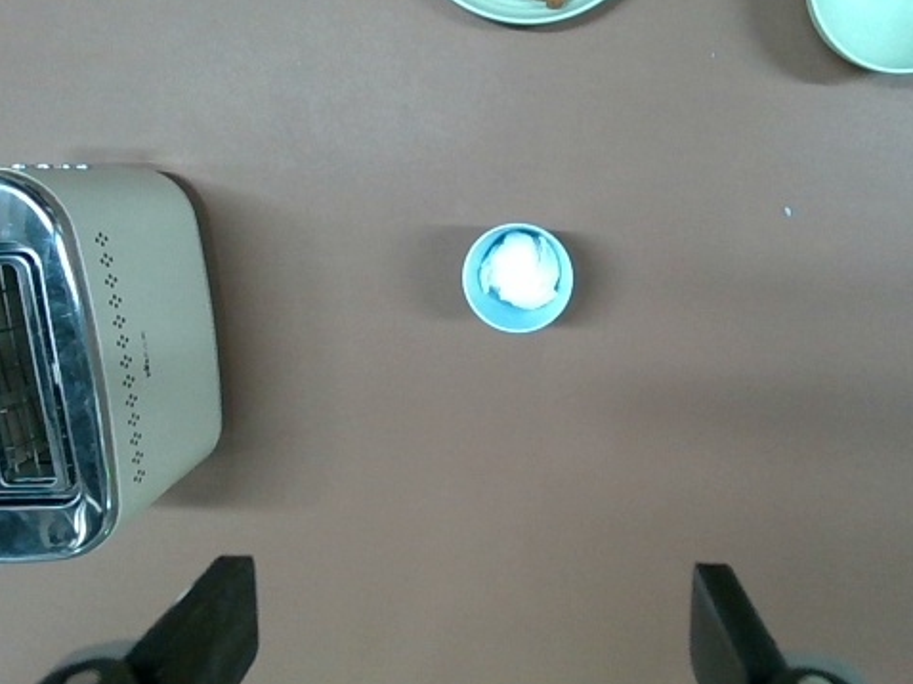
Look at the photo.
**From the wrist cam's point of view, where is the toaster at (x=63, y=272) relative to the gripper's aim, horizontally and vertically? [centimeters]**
25.9 centimeters to the left, 6.9 centimeters up

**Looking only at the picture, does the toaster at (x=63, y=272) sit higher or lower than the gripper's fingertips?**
Higher

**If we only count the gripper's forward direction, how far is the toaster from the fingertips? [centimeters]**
Approximately 27.5 centimeters

